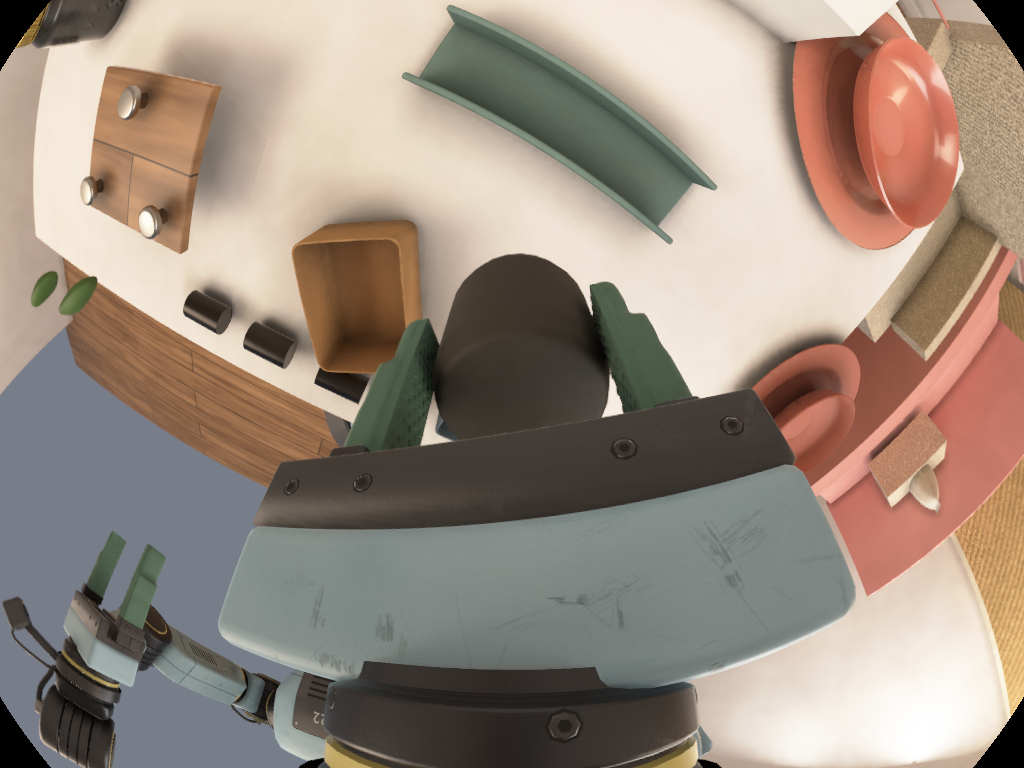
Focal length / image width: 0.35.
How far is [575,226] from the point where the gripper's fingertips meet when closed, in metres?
0.165

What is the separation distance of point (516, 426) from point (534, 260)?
0.244 feet

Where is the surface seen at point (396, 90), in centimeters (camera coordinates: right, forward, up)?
(-8.6, 19.7, 21.8)

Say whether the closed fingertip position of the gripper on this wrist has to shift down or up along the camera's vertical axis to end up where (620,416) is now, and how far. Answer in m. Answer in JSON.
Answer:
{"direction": "down", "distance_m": 0.033}

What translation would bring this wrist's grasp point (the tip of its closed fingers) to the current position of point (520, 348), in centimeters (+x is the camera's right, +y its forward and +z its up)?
(0.3, -3.4, -1.5)

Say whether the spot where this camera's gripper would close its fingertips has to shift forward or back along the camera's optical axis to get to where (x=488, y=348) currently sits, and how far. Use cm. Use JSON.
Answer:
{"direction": "back", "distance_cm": 3.4}

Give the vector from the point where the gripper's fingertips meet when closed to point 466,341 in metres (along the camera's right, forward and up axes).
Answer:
(-0.015, -0.033, -0.013)

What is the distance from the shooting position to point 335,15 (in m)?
0.147

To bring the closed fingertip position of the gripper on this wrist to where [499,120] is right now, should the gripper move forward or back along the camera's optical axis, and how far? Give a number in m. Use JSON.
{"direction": "forward", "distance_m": 0.033}

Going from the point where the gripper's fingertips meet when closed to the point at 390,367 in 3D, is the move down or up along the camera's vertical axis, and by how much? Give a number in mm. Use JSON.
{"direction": "down", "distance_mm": 21}

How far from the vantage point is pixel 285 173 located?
0.229 metres

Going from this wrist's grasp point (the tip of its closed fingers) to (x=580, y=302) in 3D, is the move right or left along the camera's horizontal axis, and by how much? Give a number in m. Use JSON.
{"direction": "right", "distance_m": 0.028}

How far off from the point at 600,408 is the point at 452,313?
70 mm

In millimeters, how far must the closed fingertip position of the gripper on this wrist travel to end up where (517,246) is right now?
158

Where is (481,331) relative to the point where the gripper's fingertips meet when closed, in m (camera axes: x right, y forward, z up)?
(-0.010, -0.035, -0.010)

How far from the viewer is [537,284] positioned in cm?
13.4

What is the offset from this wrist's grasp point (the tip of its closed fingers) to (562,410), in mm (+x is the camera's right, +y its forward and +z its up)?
(19, -17, -37)

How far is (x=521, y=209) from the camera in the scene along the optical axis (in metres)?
0.263

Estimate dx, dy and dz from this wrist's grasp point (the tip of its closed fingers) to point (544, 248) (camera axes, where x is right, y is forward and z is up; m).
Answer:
(0.027, 0.133, 0.085)

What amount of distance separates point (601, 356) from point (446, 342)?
0.181 ft
